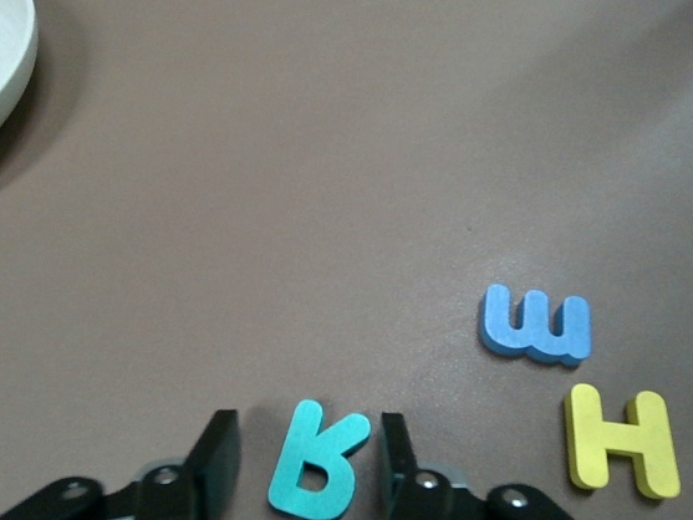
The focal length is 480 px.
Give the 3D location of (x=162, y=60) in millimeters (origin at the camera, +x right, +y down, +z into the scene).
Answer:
(-97, -105, 254)

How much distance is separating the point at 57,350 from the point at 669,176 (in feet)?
0.85

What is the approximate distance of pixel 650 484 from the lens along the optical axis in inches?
5.64

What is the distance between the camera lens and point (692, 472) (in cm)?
15.2

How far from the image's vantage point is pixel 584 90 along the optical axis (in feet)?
0.77

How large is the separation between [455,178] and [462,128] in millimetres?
30

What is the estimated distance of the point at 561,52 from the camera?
0.25m

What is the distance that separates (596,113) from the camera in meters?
0.23

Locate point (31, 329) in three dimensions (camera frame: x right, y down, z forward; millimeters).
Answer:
(-121, 27, 181)

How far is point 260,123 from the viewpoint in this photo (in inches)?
9.03

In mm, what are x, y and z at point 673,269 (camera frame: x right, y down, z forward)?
(126, 4, 187)

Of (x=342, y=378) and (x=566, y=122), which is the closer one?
(x=342, y=378)

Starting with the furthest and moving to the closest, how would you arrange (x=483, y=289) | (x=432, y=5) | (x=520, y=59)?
(x=432, y=5), (x=520, y=59), (x=483, y=289)

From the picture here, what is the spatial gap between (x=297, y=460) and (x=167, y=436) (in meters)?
0.05

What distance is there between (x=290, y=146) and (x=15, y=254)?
12.6 cm

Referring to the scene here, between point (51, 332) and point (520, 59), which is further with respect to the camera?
point (520, 59)

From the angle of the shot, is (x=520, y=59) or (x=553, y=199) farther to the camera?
(x=520, y=59)

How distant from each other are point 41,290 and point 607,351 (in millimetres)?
216

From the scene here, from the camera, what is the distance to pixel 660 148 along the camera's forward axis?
8.50 inches

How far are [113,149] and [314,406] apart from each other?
154mm

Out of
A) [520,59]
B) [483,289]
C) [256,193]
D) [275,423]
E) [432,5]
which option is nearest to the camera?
[275,423]

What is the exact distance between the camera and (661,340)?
0.568 ft

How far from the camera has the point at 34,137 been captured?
9.01 inches
